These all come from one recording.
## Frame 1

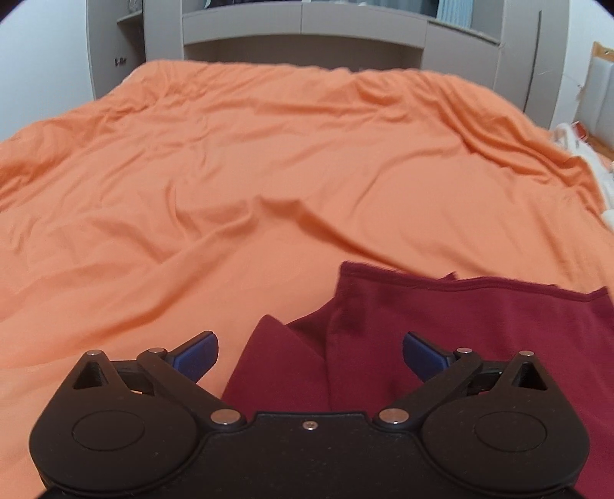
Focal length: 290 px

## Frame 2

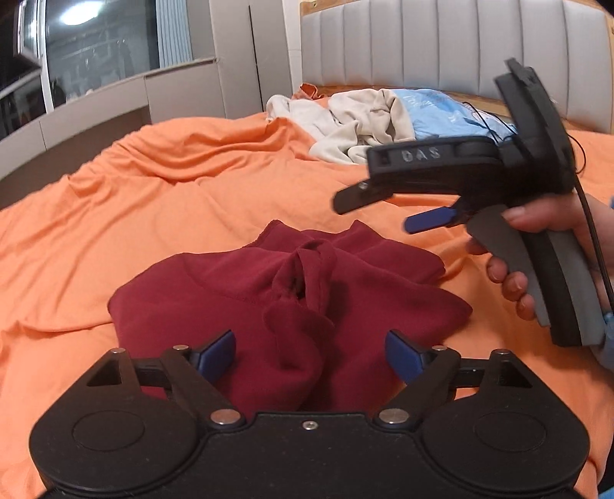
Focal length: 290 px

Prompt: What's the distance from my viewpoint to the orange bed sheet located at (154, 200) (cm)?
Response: Approximately 58.6 centimetres.

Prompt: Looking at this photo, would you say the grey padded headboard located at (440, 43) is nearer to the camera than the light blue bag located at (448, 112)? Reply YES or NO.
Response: NO.

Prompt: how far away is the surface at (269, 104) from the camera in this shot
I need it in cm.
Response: Approximately 89.5 centimetres.

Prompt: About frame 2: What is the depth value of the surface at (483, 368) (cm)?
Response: Approximately 8.4 centimetres.

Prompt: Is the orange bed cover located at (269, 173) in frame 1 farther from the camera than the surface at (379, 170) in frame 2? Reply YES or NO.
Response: YES.

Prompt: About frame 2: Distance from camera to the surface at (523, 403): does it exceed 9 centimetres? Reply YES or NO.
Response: NO.

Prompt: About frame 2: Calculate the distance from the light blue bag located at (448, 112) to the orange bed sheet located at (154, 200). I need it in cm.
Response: Approximately 72.3 centimetres.

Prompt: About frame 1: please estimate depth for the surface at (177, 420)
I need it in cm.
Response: Approximately 5.4 centimetres.

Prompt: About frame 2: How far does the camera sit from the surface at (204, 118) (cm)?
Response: Approximately 73.1 centimetres.

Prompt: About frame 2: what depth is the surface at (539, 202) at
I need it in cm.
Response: Approximately 13.2 centimetres.

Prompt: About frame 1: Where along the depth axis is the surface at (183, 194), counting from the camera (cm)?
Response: Approximately 34.8 centimetres.

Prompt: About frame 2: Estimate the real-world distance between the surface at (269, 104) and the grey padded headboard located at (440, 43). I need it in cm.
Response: Approximately 66.3 centimetres.

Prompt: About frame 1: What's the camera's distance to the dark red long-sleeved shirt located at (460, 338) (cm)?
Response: Approximately 20.3 centimetres.

